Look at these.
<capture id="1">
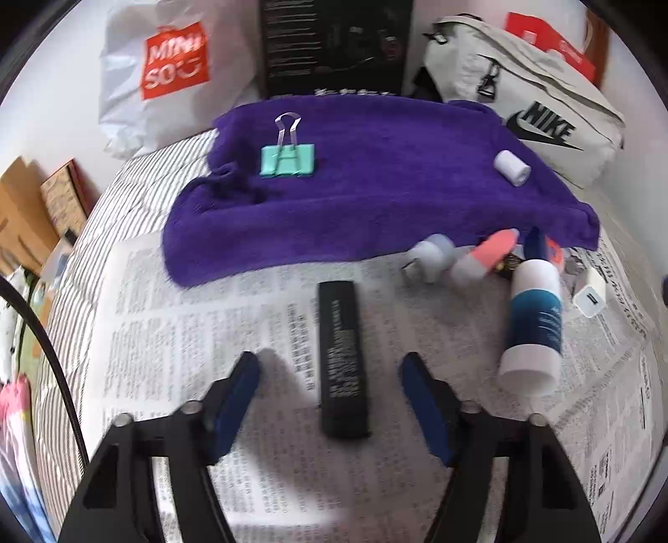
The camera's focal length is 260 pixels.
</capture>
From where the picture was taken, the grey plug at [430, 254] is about 13.1 centimetres away.
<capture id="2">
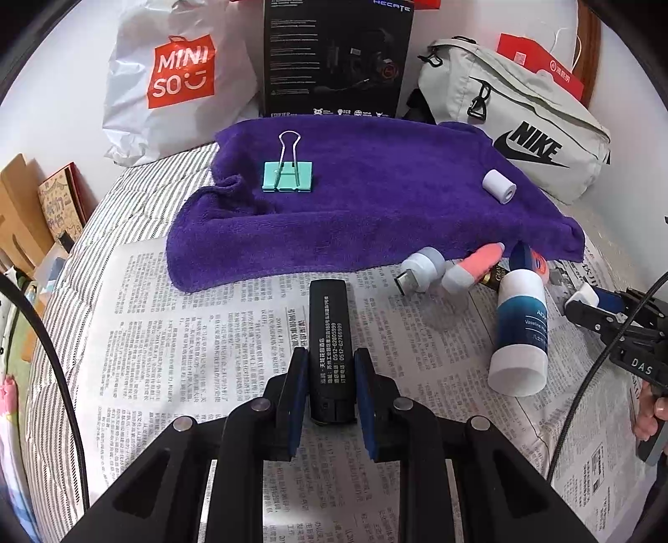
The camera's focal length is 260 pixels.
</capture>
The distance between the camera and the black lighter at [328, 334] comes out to 12.2 centimetres.
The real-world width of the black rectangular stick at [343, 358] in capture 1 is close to 2.1 centimetres.
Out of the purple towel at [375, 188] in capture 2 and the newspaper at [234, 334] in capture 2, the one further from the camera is the purple towel.
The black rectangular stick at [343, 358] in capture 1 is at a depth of 11.4 centimetres.
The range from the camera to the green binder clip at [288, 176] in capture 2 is 19.9 centimetres.
